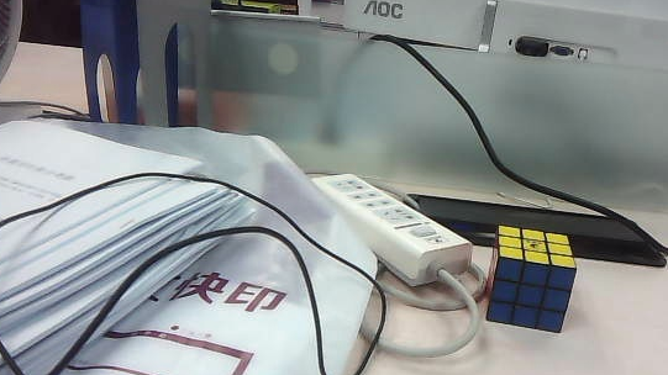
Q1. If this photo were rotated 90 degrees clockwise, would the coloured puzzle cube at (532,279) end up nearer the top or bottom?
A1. bottom

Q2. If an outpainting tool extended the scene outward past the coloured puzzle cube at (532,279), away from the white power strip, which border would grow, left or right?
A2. right

